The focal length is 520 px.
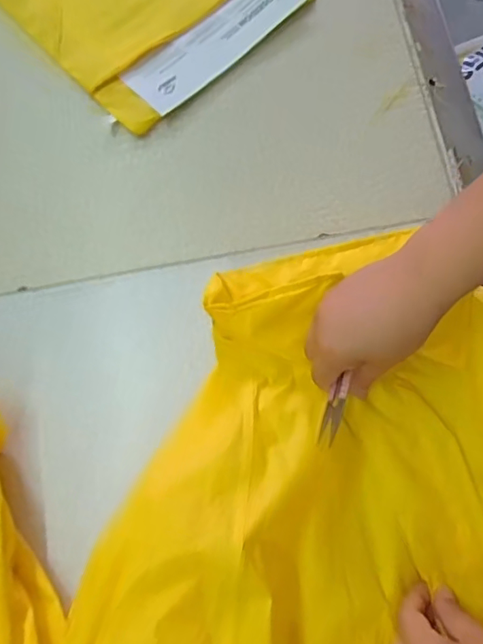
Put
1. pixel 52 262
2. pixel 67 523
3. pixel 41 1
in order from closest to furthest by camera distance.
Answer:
pixel 67 523 < pixel 52 262 < pixel 41 1

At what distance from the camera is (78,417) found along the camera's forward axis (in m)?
0.49

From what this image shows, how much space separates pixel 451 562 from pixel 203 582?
0.637 ft

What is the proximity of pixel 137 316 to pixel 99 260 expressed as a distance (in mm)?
70

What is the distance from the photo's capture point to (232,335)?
43.3 centimetres

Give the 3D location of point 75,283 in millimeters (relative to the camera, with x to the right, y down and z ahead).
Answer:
(-152, -37, 496)

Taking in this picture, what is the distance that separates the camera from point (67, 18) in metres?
0.57

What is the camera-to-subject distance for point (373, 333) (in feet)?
1.09

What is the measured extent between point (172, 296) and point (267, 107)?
0.22 metres

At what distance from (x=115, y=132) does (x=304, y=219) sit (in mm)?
214

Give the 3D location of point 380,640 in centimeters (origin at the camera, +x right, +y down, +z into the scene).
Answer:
(10.4, 23.5, 38.2)

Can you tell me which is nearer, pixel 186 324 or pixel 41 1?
pixel 186 324

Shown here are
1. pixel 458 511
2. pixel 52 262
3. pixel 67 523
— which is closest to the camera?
pixel 458 511

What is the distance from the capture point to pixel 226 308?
40.6 centimetres

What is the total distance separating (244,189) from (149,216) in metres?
0.10

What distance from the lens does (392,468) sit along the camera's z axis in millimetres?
400

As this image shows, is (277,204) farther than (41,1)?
No

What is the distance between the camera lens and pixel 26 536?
450 mm

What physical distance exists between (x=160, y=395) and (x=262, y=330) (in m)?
0.14

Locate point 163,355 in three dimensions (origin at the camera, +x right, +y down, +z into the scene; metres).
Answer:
(-0.071, 0.030, 0.489)

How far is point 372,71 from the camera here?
0.53 meters

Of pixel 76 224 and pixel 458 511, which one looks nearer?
pixel 458 511

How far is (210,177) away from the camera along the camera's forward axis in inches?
20.12
